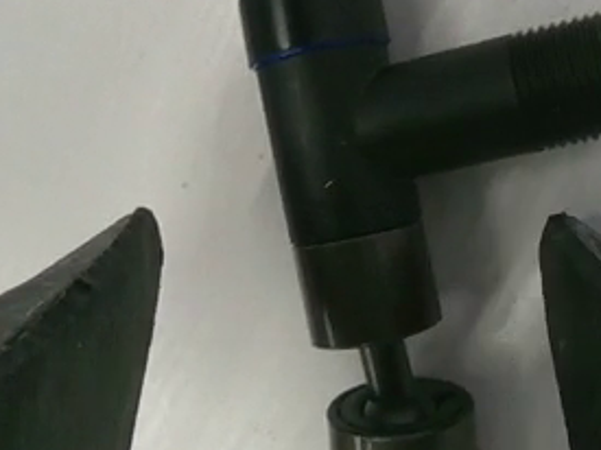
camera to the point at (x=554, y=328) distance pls About 13.8 cm.
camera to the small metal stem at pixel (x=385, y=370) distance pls About 14.9 cm.
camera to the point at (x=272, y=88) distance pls About 14.8 cm.
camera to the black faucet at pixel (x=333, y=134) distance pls About 14.3 cm.
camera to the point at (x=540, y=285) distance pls About 15.6 cm.
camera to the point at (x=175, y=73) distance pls About 18.6 cm.
